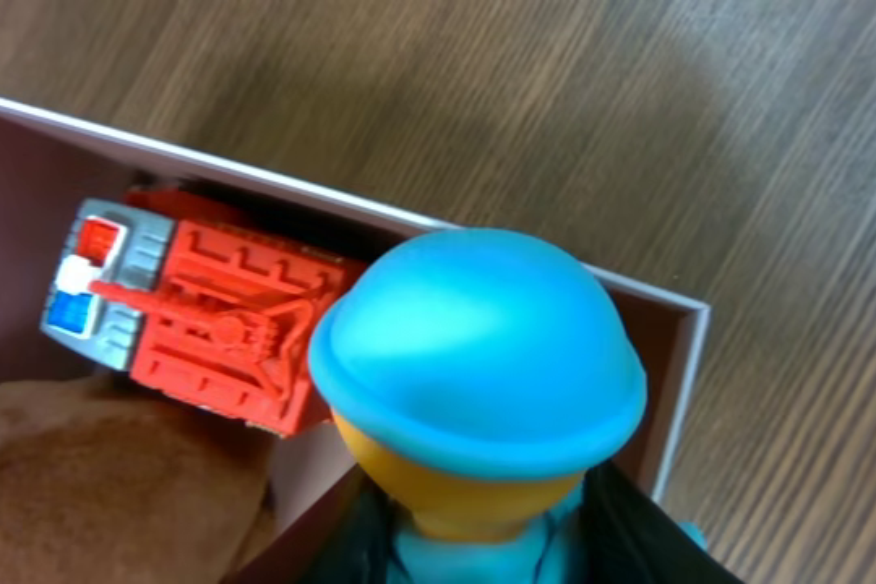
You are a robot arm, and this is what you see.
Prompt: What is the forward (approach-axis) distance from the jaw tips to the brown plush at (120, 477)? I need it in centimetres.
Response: About 3.0 cm

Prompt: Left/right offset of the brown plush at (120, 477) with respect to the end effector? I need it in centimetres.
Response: Left 9.6 cm

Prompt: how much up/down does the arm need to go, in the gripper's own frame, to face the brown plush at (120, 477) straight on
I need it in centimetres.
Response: Down 3.1 cm

